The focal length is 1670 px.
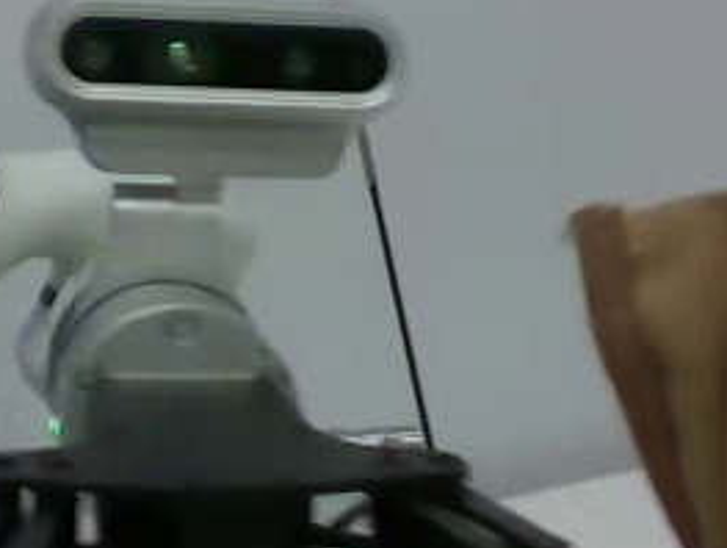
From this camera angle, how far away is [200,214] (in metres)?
0.473

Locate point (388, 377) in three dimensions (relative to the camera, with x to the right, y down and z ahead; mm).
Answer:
(13, 53, 851)

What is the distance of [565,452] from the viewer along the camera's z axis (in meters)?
0.863

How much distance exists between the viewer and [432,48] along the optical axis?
32.61 inches

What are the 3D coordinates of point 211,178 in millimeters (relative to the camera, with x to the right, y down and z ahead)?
(-42, -27, 466)

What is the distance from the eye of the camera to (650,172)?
2.776 feet

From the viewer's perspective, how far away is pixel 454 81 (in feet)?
2.729

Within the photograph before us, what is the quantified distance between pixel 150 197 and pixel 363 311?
0.379 m

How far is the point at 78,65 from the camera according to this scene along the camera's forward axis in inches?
16.64

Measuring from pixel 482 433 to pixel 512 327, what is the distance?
5.6 centimetres

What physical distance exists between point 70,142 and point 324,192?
0.421 ft

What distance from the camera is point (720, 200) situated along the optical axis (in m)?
0.313

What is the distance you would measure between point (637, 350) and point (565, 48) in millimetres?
524

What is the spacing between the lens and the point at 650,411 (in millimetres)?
328

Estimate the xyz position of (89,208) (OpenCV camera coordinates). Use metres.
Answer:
(-0.083, -0.020, 0.503)

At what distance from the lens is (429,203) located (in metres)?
0.840
